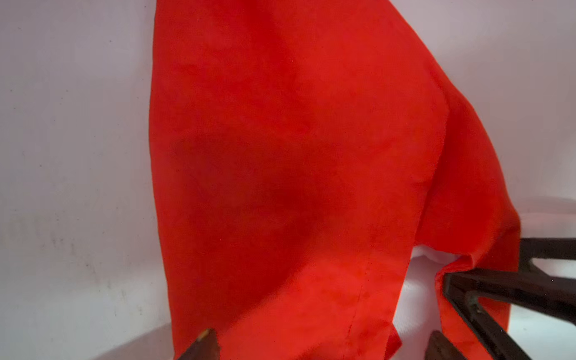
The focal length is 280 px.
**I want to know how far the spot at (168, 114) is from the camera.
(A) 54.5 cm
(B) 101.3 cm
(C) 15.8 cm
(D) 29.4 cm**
(C) 15.8 cm

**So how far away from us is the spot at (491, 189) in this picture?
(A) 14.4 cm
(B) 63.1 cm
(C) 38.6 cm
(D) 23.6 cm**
(A) 14.4 cm

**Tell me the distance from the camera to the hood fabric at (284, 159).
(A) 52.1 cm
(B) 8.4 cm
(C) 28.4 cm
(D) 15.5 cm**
(D) 15.5 cm

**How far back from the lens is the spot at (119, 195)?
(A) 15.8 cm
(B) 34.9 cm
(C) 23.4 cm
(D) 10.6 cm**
(A) 15.8 cm

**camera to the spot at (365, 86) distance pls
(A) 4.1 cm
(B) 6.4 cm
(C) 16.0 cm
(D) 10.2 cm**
(C) 16.0 cm

